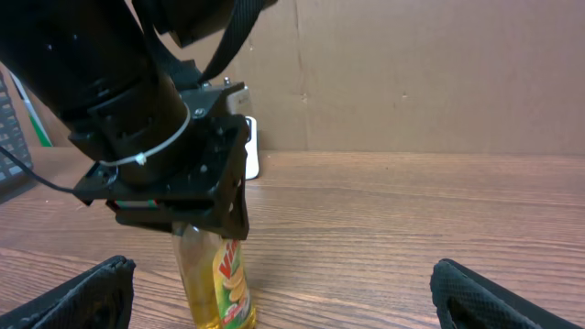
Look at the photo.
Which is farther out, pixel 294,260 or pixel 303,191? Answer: Pixel 303,191.
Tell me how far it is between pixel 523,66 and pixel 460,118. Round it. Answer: 12 centimeters.
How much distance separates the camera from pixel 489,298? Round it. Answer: 7 centimeters.
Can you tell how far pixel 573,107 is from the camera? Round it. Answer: 49 centimeters.
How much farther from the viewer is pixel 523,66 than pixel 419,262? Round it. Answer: 15 centimeters.
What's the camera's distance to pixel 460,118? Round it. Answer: 55 centimeters.
